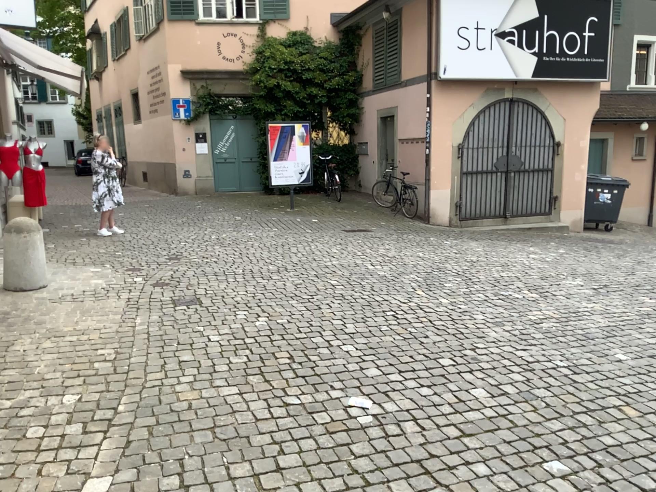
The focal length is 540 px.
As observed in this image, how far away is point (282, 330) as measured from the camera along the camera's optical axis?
170 inches

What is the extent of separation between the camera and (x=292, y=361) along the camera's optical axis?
12.1 ft

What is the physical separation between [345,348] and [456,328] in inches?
42.7

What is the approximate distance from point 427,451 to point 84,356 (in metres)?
2.35

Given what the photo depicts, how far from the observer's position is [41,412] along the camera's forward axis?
2.90 metres

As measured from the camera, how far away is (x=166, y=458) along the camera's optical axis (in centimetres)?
254

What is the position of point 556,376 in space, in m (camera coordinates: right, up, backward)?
(1.55, -0.87, -3.62)

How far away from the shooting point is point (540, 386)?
345cm

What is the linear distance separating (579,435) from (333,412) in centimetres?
131

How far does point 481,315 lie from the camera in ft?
16.0

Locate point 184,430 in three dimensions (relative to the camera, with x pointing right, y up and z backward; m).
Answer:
(-0.71, -0.94, -2.78)

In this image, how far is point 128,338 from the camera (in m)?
4.01

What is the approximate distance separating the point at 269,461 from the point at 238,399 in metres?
0.65

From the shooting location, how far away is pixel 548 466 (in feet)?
8.49

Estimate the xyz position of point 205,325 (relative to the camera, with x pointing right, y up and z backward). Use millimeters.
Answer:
(-945, -637, -4367)

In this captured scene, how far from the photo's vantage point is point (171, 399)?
3094 millimetres

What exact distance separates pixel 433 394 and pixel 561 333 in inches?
70.1
